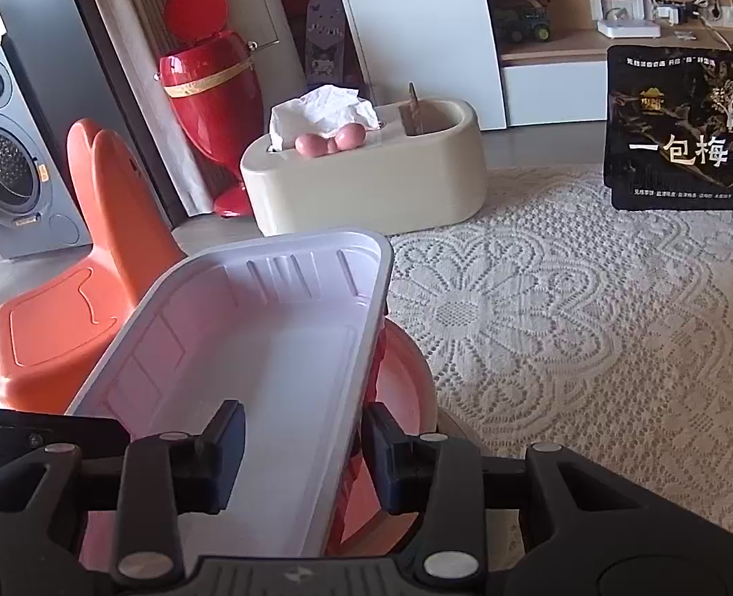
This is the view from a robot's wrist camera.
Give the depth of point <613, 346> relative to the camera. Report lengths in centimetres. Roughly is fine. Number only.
36
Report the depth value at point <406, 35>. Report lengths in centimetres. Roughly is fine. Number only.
151
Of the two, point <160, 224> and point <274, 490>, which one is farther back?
point <160, 224>
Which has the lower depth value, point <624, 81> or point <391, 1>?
point <624, 81>
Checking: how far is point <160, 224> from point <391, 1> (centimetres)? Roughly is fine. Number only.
119
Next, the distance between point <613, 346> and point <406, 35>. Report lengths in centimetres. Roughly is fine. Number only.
144
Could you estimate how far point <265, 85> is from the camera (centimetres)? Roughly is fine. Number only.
151
